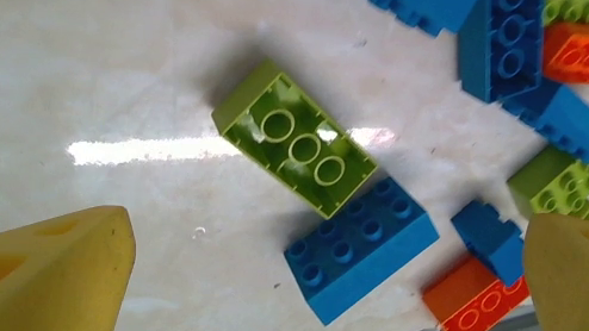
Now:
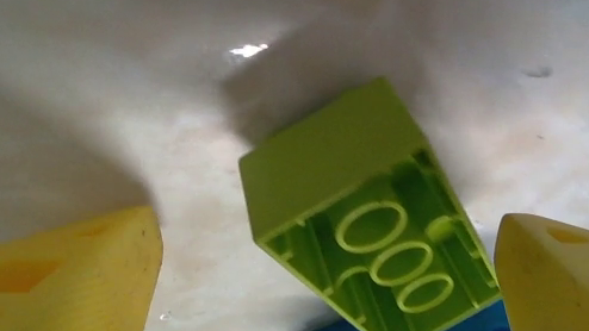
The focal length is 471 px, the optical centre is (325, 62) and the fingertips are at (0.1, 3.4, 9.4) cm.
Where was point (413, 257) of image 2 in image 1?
[310, 145]
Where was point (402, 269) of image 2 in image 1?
[308, 154]
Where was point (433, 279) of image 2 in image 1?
[328, 159]
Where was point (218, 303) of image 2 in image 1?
[228, 221]
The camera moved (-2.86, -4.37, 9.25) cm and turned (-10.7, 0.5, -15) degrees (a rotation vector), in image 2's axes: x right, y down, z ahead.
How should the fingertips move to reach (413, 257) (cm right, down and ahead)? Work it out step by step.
In image 1: (310, 145)
Lens distortion: small
With the camera's turn undone = (310, 145) rotated by (10.7, -0.5, 15) degrees = (297, 50)
Parallax in y = 50 − 257 = -207 px
Pixels from centre = 50 − 62 = -12 px
Depth = (focal length × move down − pixels from centre × move ahead) / parallax = (471 × (-4.37) − (-12) × 9.25) / (-207) = (-2058.27 − (-111)) / (-207) = -1947.27 / (-207) = 9.4 cm
Right of the camera = (x − centre x) × depth / focal length = (413 − 325) × 9.4 / 471 = 1.8 cm
Down from the camera = (y − centre y) × depth / focal length = (257 − 62) × 9.4 / 471 = 3.9 cm
From the fingertips = (right, down, depth) − fingertips = (1.8, 3.9, 9.4) − (0.1, 3.4, 9.4) = (1.7, 0.5, 0.0) cm
Would the fingertips close on that exact spot? yes
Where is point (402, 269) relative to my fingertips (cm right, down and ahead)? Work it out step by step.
In image 1: (308, 154)
Lens distortion: small
With the camera's turn undone = (308, 154) rotated by (10.7, -0.5, 15) degrees = (293, 58)
Parallax in y = 58 − 269 = -211 px
Pixels from centre = 58 − 62 = -4 px
Depth = (focal length × move down − pixels from centre × move ahead) / parallax = (471 × (-4.37) − (-4) × 9.25) / (-211) = (-2058.27 − (-37)) / (-211) = -2021.27 / (-211) = 9.6 cm
Right of the camera = (x − centre x) × depth / focal length = (402 − 325) × 9.6 / 471 = 1.6 cm
Down from the camera = (y − centre y) × depth / focal length = (269 − 62) × 9.6 / 471 = 4.2 cm
From the fingertips = (right, down, depth) − fingertips = (1.6, 4.2, 9.6) − (0.1, 3.4, 9.4) = (1.5, 0.8, 0.2) cm
Would the fingertips close on that exact spot? yes
